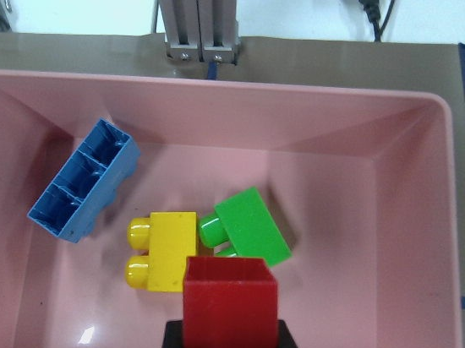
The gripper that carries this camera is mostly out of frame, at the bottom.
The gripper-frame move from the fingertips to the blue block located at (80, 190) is 11 centimetres to the left, 5 centimetres up and 18 centimetres forward.
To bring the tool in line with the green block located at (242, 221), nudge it right.
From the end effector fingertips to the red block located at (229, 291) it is 5 centimetres.
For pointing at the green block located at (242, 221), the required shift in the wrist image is up.
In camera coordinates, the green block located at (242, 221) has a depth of 31 centimetres.
